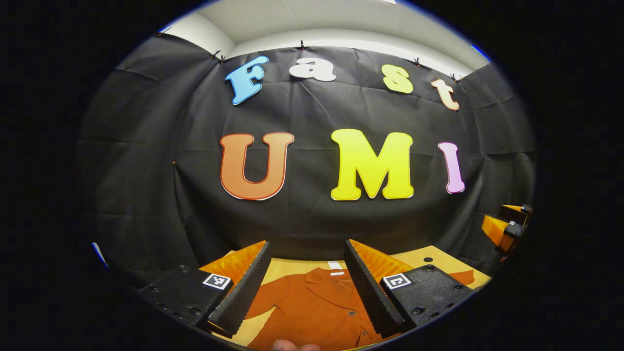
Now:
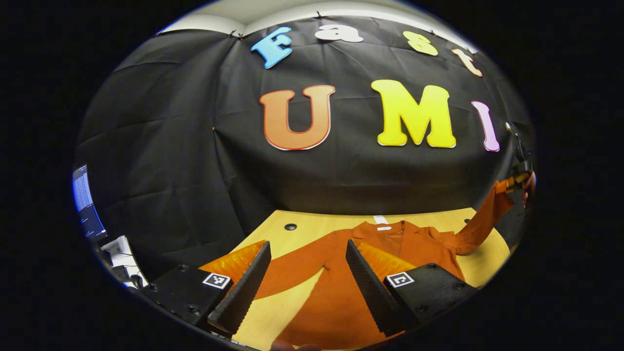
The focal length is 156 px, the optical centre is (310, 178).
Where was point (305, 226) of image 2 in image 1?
hidden
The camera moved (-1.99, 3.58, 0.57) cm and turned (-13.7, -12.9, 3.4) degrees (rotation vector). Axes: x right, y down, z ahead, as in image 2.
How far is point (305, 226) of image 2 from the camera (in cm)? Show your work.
In image 1: hidden, so can't triangulate
Estimated depth ≈ 25.6 cm
